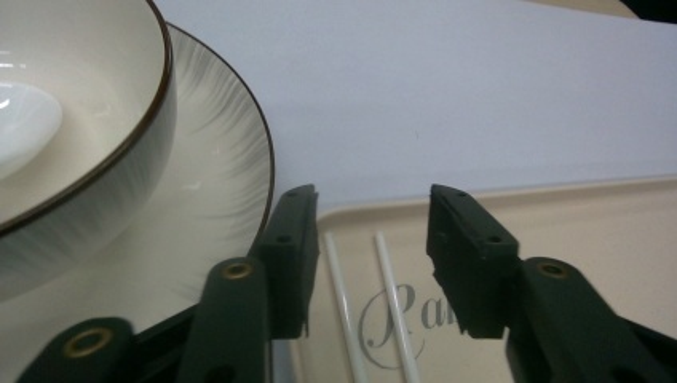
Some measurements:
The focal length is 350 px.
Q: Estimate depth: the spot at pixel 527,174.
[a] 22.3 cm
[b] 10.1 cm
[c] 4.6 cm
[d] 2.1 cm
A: a
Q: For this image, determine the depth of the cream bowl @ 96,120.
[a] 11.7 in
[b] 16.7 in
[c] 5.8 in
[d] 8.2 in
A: c
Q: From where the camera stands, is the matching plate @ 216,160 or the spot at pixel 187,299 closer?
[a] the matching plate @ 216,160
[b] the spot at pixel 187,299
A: b
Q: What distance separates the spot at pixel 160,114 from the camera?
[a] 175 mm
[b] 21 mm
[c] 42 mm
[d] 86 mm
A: d
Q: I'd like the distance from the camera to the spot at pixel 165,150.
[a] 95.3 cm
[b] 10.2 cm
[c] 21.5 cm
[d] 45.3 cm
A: b
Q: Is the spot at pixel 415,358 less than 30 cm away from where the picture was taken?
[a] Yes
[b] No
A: a
